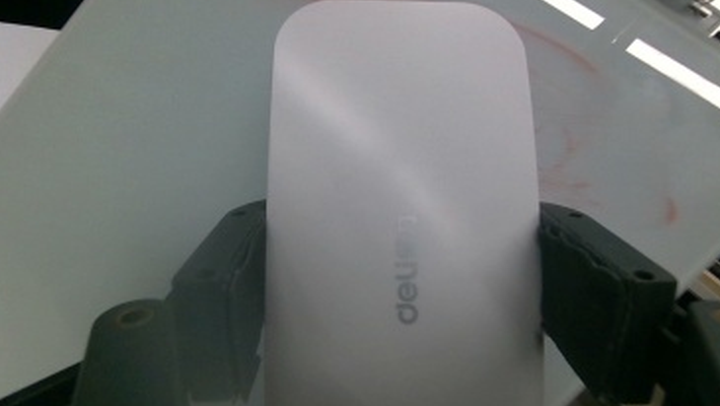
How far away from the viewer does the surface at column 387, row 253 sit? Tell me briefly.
Estimated at 3.5 inches.
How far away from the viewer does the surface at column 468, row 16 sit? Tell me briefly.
Estimated at 3.9 inches.
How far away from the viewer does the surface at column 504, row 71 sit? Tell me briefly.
Estimated at 3.8 inches.
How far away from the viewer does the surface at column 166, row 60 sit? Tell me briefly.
Estimated at 6.1 inches.
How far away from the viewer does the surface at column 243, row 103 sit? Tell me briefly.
Estimated at 5.8 inches.
